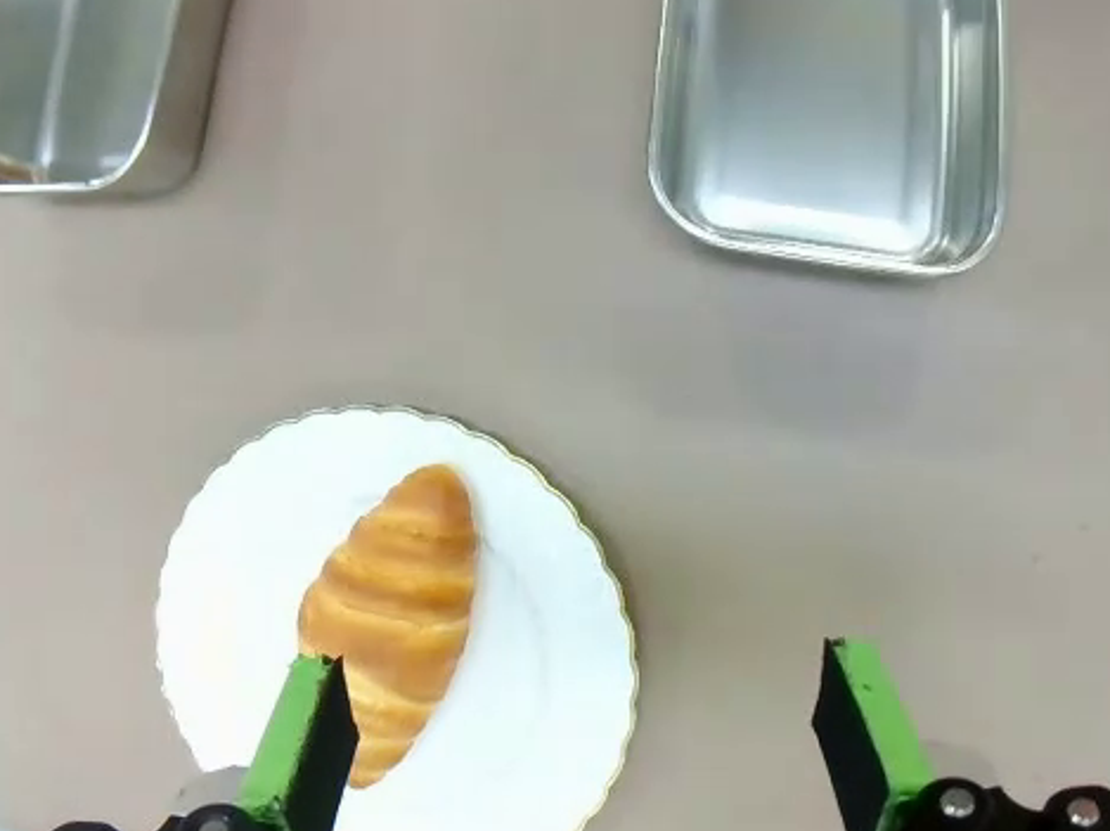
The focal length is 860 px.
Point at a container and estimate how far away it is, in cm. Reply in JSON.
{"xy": [105, 31], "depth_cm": 37.3}
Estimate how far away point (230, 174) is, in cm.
36.9
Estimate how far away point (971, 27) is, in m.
0.285
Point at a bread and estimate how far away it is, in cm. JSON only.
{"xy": [389, 600], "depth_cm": 32.1}
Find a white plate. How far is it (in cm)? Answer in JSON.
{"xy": [517, 758], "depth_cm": 35.0}
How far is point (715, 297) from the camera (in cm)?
33.5
